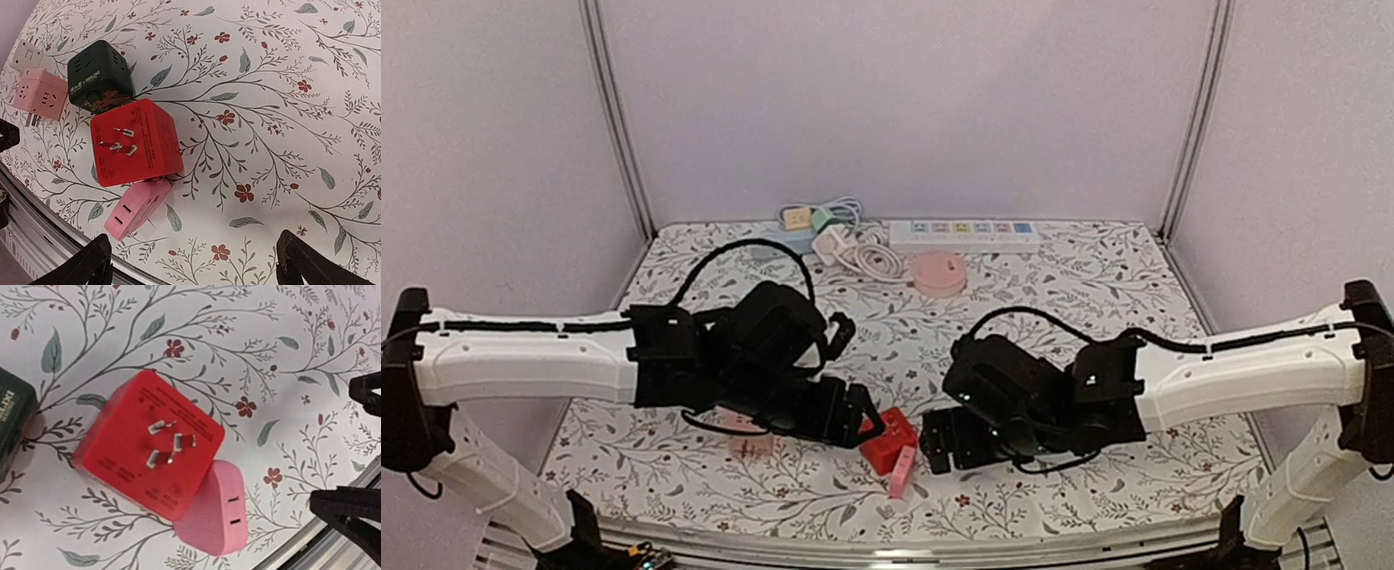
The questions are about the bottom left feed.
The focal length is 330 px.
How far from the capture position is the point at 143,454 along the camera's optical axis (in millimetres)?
158

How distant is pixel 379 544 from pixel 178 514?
0.10m

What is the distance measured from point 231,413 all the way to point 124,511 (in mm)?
110

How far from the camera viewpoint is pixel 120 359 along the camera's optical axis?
0.22 meters

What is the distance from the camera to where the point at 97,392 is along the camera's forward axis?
0.692ft

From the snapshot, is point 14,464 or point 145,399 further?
point 14,464

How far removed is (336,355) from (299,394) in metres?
0.08

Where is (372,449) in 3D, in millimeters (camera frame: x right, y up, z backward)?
(206, -24, -329)

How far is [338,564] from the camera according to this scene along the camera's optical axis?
292 millimetres

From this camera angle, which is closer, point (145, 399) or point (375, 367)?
point (145, 399)

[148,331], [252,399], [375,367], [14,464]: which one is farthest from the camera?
[375,367]

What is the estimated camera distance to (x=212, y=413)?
0.25 metres

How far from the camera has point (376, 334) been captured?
0.36m

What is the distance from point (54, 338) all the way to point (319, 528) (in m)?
0.28

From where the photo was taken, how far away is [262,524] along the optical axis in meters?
0.26

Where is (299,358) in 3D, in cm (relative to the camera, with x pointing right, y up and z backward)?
(10.2, 6.6, -29.0)

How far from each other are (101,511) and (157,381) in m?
0.10

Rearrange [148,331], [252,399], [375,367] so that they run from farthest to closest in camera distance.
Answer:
[375,367], [252,399], [148,331]

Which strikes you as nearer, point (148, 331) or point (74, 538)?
point (74, 538)

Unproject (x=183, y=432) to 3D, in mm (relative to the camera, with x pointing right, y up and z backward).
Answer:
(-3, -2, -169)

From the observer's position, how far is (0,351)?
18.5 centimetres

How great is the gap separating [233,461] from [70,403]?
0.420ft

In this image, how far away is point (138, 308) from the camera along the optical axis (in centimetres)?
22.8
